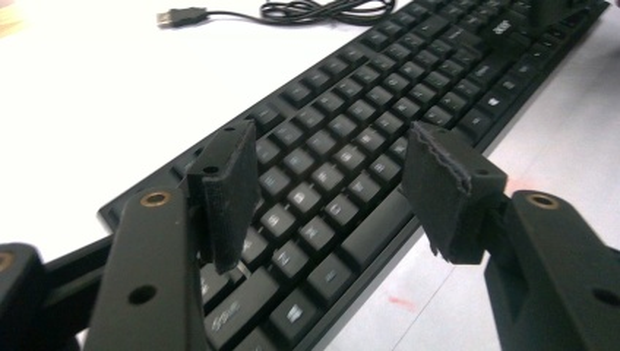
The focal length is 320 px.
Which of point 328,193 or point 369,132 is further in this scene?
point 369,132

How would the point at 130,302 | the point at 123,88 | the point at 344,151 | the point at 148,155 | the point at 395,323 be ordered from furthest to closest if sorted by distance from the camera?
the point at 123,88 > the point at 148,155 > the point at 344,151 > the point at 395,323 > the point at 130,302

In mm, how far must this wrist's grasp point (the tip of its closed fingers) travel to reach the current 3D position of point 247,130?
27

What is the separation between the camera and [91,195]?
7.57 inches

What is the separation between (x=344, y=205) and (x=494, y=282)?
99mm

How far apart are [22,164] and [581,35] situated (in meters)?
0.437

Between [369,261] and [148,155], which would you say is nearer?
[369,261]

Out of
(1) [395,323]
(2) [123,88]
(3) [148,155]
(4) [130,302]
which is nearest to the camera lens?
(4) [130,302]

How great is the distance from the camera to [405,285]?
0.168 m

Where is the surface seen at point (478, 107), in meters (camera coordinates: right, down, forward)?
(0.114, -0.046, 0.214)

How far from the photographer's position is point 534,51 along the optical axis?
246 millimetres

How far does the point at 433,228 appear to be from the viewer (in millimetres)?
96

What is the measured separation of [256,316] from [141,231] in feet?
0.311

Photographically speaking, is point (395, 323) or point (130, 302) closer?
point (130, 302)

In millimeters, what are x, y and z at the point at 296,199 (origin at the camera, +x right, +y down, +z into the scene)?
(-8, 13, 171)

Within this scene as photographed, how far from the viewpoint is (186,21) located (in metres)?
0.285

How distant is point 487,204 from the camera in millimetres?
82

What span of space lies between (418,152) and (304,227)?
78 mm

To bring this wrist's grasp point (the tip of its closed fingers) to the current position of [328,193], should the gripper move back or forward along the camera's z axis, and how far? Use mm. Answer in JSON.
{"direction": "forward", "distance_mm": 67}

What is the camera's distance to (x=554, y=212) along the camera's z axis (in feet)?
0.237

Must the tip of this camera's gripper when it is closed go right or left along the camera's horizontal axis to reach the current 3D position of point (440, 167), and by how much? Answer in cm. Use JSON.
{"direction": "right", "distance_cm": 3.3}

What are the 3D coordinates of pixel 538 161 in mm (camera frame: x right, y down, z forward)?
(154, -9, 212)

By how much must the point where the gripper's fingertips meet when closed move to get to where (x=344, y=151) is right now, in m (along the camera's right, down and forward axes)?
(0.015, -0.010, 0.080)

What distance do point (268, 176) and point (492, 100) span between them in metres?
0.161

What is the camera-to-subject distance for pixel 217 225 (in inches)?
3.10

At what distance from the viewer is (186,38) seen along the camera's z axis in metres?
0.276

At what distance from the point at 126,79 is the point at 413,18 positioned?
235 mm
